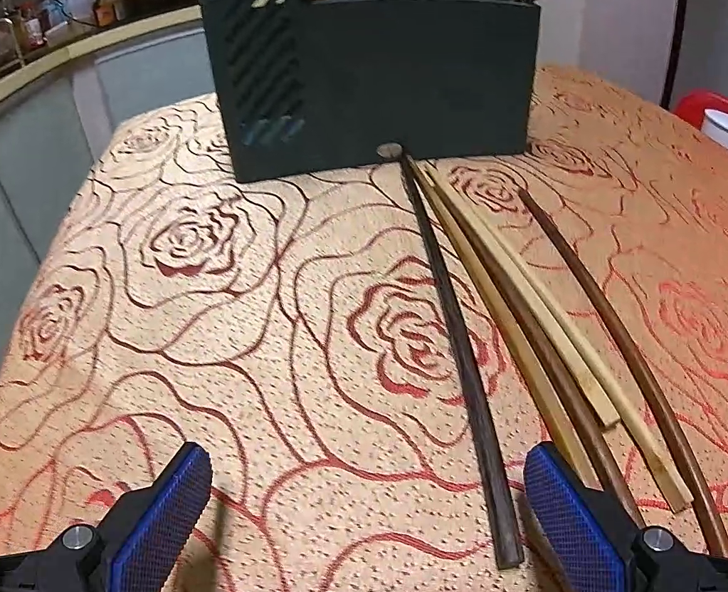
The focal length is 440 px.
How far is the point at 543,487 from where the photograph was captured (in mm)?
98

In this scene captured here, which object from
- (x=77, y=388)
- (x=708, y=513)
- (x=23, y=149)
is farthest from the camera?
(x=23, y=149)

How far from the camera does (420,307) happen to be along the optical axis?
0.604 feet

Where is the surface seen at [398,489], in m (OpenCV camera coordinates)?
(0.011, 0.059, 0.125)

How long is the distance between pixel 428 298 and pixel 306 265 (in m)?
0.061

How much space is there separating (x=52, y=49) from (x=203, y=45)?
584 mm

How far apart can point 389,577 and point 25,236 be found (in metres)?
0.880

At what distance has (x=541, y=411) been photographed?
143 millimetres

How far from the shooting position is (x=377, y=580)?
104 millimetres

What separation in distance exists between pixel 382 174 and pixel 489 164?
7.5cm

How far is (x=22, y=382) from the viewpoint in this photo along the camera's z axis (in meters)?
0.161

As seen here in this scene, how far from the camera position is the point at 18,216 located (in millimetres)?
632

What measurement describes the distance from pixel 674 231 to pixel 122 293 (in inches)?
12.83

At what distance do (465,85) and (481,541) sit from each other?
25.7 cm

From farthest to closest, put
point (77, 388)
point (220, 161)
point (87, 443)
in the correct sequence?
1. point (220, 161)
2. point (77, 388)
3. point (87, 443)

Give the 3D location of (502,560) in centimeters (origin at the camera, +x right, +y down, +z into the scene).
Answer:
(4.0, 7.4, 10.3)

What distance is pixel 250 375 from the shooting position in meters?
0.161

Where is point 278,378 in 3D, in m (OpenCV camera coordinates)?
(-0.032, 0.031, 0.160)

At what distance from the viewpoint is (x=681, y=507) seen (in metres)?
0.105

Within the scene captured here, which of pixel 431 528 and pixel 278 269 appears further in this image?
pixel 278 269

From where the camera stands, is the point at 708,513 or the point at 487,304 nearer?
the point at 708,513

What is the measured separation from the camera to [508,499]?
0.384 feet

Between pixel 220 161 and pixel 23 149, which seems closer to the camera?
pixel 220 161
